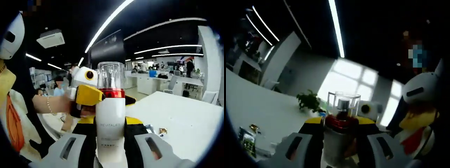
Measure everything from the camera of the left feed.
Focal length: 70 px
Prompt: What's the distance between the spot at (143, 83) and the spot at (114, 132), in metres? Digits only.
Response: 3.04

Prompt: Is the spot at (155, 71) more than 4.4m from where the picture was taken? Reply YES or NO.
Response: NO.

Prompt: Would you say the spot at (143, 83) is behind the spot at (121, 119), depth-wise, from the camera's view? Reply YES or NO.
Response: YES.

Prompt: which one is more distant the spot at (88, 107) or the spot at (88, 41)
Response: spot at (88, 41)

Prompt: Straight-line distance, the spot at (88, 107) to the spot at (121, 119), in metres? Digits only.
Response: 0.12

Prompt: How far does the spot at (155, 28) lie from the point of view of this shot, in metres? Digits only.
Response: 1.96

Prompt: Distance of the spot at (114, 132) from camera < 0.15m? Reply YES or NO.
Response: YES.

